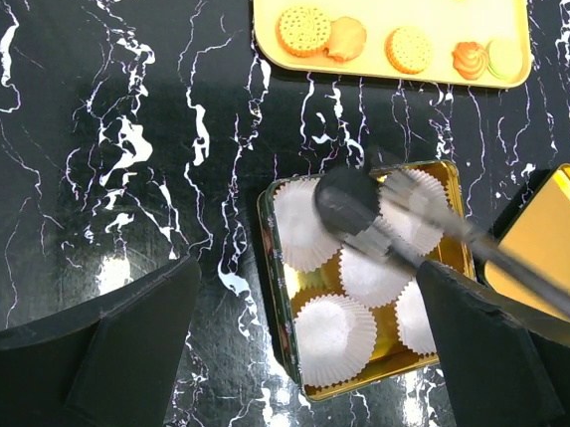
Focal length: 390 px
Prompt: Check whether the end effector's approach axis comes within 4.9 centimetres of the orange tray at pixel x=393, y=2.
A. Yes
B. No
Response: B. No

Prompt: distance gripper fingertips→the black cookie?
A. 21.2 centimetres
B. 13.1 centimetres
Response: B. 13.1 centimetres

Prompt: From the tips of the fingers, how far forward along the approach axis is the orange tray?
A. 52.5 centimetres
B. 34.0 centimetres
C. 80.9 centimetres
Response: B. 34.0 centimetres

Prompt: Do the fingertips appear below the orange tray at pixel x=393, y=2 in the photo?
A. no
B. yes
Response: B. yes

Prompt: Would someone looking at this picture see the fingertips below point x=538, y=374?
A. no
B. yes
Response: A. no

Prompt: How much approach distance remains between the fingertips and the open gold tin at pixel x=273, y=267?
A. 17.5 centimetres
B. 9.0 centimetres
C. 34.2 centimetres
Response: B. 9.0 centimetres

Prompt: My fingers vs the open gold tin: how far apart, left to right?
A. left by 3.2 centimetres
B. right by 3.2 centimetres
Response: A. left by 3.2 centimetres

